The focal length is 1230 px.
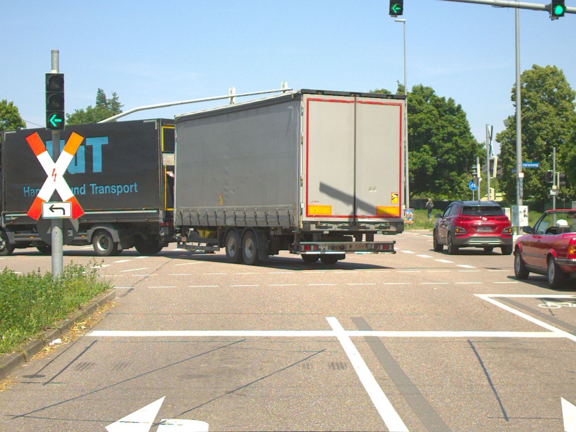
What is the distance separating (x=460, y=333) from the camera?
13867 millimetres

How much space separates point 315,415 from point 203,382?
1678 mm

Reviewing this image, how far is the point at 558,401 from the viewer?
30.7 feet

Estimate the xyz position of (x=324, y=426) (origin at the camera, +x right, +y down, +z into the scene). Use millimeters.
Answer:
(243, 1404, 8285)

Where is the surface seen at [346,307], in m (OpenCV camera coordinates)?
(0.79, 1.25, 16.89)

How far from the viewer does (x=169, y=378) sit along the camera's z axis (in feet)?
33.9

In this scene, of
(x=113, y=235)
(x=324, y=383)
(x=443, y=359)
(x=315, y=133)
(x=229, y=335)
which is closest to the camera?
(x=324, y=383)

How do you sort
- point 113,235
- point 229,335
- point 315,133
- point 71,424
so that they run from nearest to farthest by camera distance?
point 71,424 < point 229,335 < point 315,133 < point 113,235

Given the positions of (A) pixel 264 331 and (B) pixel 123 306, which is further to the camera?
(B) pixel 123 306

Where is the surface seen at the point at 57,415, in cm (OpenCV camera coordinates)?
(-164, 141, 878)

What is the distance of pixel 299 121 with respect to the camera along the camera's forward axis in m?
26.1

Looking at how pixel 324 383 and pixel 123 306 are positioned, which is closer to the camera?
pixel 324 383

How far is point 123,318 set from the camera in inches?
601

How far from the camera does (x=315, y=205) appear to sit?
25.5 m

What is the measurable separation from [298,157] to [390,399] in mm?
16959

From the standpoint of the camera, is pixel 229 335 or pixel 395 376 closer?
pixel 395 376

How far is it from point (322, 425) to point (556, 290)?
42.5ft

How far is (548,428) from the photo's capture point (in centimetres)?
825

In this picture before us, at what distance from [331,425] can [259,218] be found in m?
19.7

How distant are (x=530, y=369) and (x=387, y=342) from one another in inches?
85.1

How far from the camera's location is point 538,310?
16.8 meters

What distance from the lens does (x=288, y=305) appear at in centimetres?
1733

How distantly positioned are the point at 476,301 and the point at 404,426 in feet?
32.9
